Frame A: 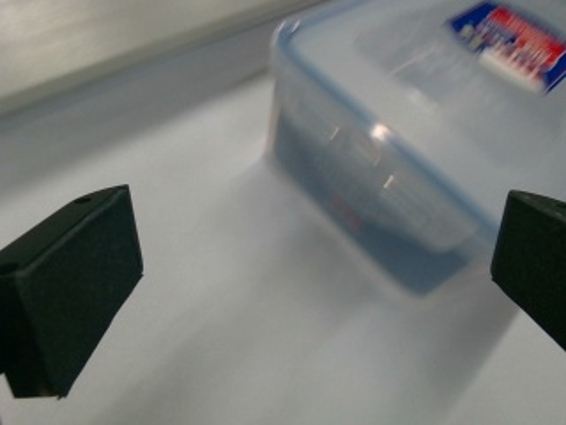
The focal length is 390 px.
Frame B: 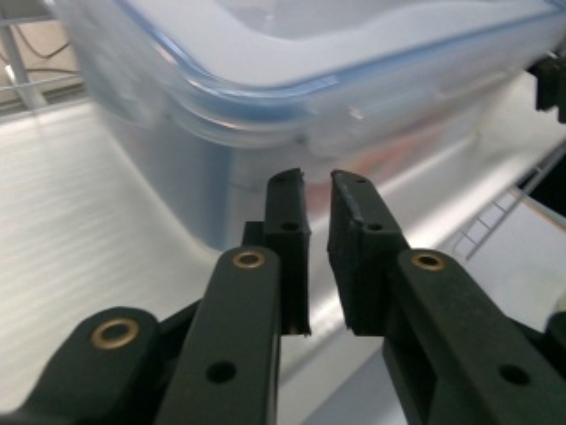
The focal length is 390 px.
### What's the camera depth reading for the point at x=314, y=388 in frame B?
Depth: 0.293 m.

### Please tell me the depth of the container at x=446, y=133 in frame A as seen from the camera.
Roughly 0.131 m.

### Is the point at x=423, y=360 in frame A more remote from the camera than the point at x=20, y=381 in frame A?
yes

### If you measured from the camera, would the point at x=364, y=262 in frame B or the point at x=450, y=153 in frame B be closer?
The nearer one is the point at x=364, y=262 in frame B.

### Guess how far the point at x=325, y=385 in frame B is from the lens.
0.296 m.

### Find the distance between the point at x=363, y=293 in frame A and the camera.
Estimated at 0.169 m.

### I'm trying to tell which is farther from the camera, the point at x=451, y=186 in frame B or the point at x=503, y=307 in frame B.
The point at x=503, y=307 in frame B is further.

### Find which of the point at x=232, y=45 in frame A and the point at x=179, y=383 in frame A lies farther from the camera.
The point at x=232, y=45 in frame A, by depth.

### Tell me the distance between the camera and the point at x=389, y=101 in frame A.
About 0.136 m.

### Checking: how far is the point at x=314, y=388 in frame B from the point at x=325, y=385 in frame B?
0.010 m

